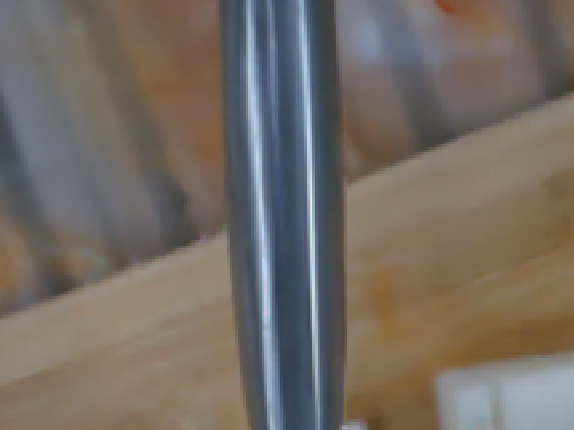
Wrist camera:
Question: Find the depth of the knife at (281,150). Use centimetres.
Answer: Roughly 14.2 centimetres.

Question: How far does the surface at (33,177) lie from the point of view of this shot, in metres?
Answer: It's 0.377 metres away.

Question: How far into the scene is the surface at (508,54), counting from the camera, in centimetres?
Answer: 36.6 centimetres or so.

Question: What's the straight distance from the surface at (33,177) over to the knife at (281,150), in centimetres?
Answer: Estimated: 24.7 centimetres.

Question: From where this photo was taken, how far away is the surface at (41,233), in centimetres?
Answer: The camera is 37.7 centimetres from the surface at (41,233).

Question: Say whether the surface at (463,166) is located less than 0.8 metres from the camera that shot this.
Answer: Yes.

